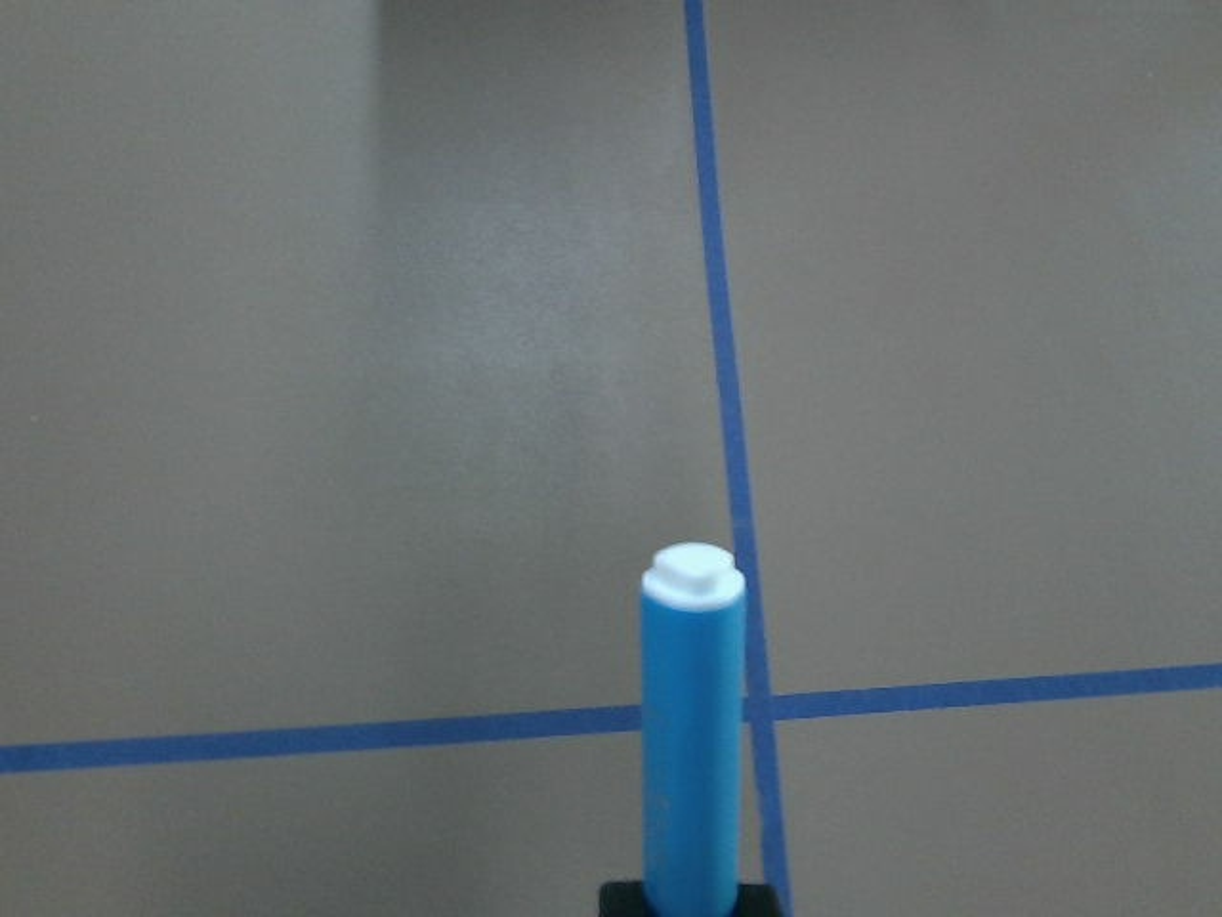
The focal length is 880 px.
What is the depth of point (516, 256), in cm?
42.3
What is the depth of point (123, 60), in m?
0.439
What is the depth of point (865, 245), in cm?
44.3
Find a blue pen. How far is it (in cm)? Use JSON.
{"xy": [690, 736], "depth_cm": 13.6}
